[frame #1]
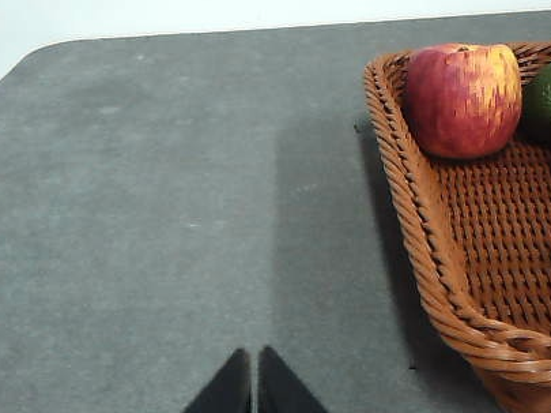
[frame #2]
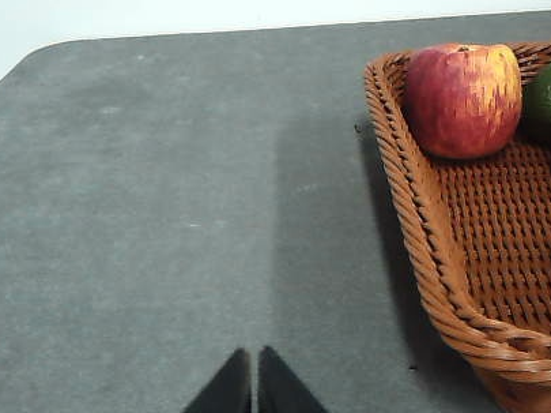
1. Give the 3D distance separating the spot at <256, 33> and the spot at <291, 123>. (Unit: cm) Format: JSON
{"value_cm": 25.4}
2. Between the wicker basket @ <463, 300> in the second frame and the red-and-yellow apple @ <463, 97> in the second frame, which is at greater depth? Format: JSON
{"value": "red-and-yellow apple"}
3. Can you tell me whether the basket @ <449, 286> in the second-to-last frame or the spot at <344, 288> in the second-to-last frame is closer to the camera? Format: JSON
{"value": "basket @ <449, 286> in the second-to-last frame"}
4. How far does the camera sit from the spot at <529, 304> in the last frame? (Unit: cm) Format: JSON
{"value_cm": 28.8}
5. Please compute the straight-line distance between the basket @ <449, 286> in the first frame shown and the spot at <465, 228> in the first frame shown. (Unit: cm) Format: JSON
{"value_cm": 12.6}
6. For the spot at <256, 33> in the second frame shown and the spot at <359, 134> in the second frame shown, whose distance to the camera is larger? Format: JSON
{"value": "spot at <256, 33> in the second frame shown"}
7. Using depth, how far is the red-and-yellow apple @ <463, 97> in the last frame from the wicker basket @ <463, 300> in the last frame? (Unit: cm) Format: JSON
{"value_cm": 18.2}
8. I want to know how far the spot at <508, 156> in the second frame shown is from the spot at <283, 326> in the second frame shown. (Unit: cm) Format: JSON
{"value_cm": 20.0}
